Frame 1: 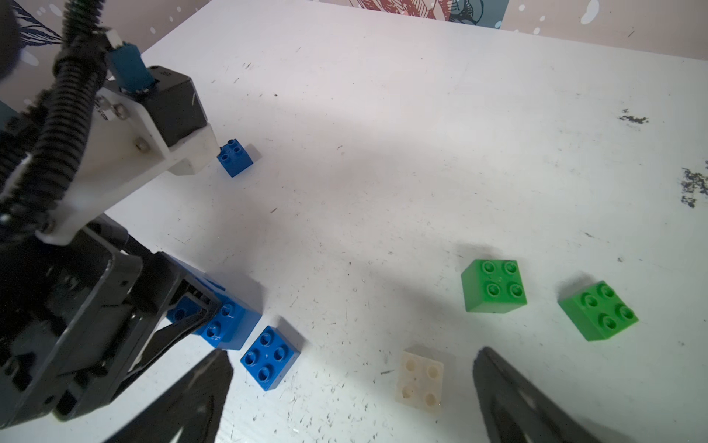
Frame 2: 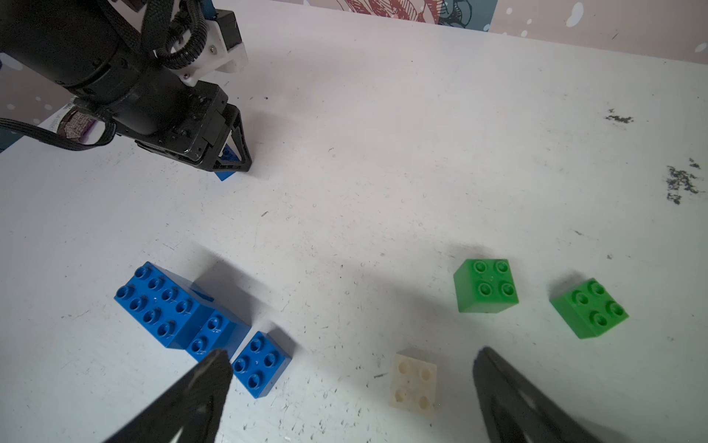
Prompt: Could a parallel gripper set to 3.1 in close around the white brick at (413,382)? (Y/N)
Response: Y

